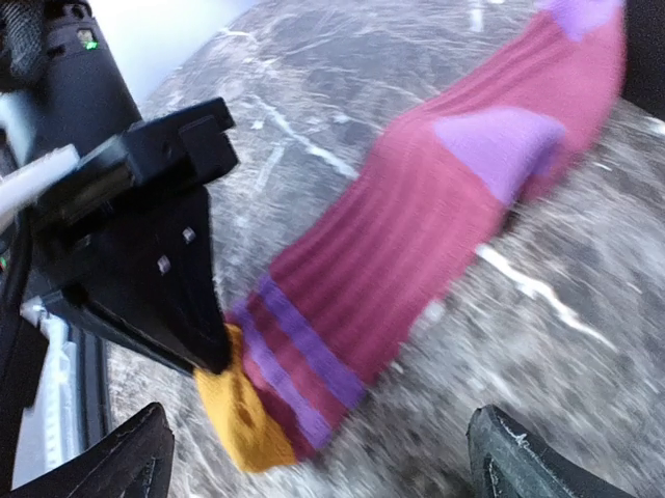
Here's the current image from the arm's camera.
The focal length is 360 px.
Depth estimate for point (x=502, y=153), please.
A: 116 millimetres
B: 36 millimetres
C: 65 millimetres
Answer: A
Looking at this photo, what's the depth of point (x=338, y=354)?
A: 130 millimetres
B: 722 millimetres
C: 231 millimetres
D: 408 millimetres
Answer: A
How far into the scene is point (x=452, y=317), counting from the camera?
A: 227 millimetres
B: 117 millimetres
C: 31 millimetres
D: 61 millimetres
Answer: B
